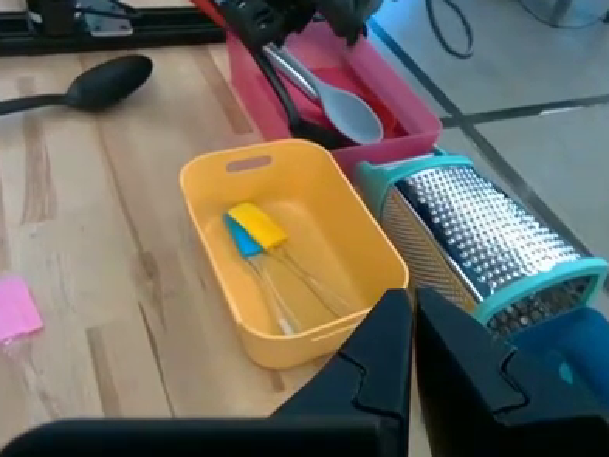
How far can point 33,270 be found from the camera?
47.1 centimetres

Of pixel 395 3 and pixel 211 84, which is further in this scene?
pixel 395 3

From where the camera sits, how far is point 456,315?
88mm

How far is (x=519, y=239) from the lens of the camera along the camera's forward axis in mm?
411

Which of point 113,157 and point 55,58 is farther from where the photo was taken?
point 55,58

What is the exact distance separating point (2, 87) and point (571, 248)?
63.6cm

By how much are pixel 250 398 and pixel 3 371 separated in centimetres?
18.3

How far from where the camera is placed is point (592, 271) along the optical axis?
1.276ft

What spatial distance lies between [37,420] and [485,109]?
2.332m

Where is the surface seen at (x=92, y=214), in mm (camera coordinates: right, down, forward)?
(-202, -13, 520)

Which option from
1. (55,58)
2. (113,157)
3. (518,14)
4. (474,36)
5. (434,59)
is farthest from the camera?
(518,14)

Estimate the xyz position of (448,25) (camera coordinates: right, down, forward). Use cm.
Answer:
(84.3, -118.8, 286.9)

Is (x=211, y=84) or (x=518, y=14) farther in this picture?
(x=518, y=14)

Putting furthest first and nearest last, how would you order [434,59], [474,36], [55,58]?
1. [474,36]
2. [434,59]
3. [55,58]

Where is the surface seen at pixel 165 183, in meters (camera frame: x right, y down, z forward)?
(-0.144, -0.047, 0.559)

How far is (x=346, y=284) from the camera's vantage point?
490mm

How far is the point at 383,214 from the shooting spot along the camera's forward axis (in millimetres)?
502

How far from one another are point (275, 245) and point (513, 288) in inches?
9.24

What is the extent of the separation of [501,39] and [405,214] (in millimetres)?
2843

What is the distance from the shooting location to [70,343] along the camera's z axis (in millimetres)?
430

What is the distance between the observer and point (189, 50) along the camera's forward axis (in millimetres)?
738

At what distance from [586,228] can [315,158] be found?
1762 mm

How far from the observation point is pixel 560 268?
0.376 metres
